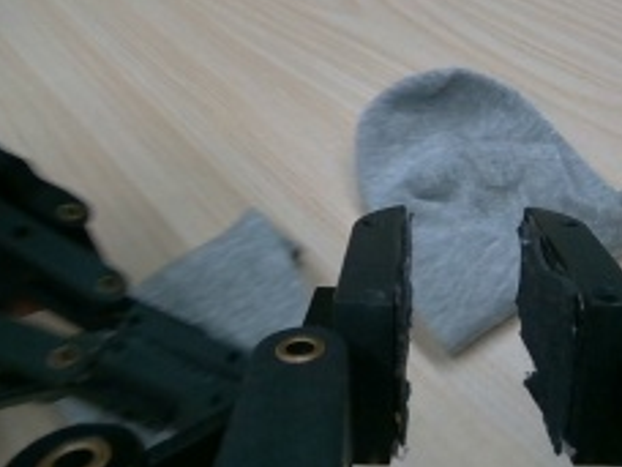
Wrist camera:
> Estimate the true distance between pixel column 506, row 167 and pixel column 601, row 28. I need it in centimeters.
Around 10.7 cm.
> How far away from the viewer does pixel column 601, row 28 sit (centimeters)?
Around 24.5 cm.
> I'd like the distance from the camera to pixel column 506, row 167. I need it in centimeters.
Around 19.3 cm.
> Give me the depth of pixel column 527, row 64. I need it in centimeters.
Around 24.2 cm.
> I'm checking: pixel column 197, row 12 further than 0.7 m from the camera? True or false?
False.
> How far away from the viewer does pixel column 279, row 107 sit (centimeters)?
Around 25.8 cm.
